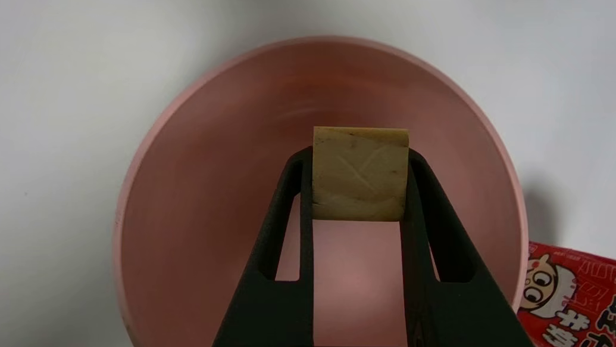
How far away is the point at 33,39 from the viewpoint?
195 millimetres

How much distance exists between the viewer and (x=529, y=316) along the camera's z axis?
17.5 centimetres

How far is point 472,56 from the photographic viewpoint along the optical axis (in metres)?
0.227

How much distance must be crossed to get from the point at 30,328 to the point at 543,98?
0.310 m

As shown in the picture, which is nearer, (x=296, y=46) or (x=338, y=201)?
(x=338, y=201)

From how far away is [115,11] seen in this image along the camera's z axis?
201 mm

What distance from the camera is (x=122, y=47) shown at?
0.201 meters

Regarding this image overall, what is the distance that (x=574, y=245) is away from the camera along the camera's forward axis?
23.2cm

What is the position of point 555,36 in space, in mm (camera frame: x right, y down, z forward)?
(154, -86, 235)

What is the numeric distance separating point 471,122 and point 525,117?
0.105 m

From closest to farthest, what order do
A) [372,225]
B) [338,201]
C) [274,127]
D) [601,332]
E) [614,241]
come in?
[338,201] < [601,332] < [274,127] < [372,225] < [614,241]

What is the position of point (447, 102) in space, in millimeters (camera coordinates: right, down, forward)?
(56, -28, 153)

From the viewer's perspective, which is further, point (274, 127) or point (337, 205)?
point (274, 127)

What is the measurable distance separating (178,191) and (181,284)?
3.9 cm

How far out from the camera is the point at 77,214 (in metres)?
0.196

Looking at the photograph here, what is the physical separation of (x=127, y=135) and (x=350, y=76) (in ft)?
0.388

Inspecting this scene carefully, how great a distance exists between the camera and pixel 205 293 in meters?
0.173
